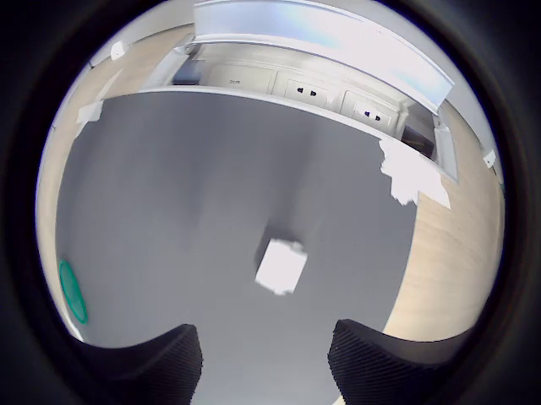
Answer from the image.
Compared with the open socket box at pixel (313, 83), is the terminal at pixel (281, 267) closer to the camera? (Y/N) Y
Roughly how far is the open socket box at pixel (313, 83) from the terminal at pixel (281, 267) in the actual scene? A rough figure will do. 22 cm
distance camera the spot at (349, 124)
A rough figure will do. 16 cm
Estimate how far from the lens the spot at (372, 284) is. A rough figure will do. 14 cm
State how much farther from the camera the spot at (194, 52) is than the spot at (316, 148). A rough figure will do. 5 cm
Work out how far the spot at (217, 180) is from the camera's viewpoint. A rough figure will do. 15 cm
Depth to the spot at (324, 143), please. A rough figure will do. 16 cm
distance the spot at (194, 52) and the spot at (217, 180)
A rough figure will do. 19 cm
